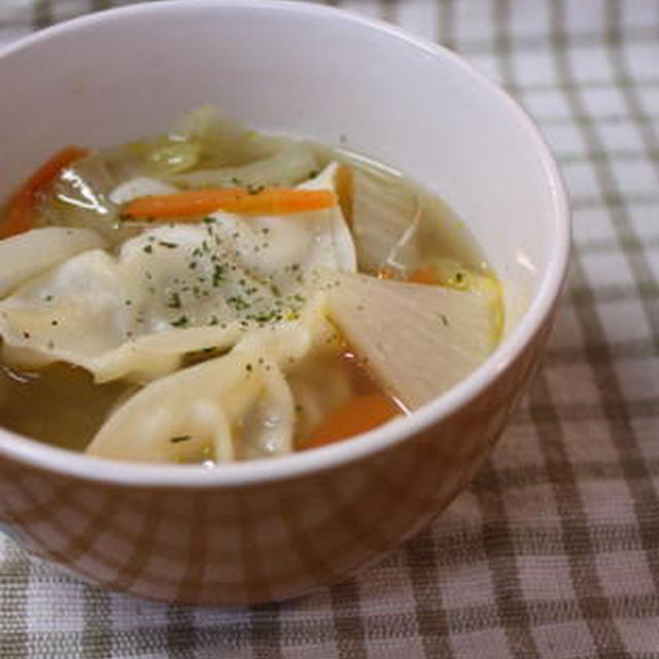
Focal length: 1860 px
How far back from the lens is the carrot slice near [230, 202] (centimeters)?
40.4 cm, roughly.

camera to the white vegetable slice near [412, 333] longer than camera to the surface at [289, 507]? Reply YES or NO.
YES.

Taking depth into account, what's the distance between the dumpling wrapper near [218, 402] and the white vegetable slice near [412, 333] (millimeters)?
I get 42 mm.

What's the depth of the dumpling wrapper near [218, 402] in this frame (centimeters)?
It's about 35.4 cm away.

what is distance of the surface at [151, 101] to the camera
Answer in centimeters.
The camera is 43.1 cm from the surface at [151, 101].

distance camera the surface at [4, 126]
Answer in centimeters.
It's roughly 40.3 cm from the lens.

